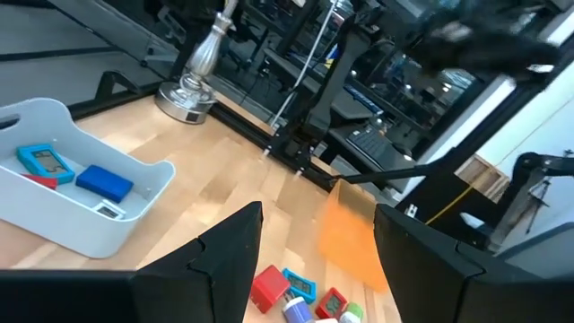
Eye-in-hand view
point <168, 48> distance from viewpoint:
3.20 metres
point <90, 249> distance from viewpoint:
0.33 metres
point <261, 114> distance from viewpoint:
3.25 metres
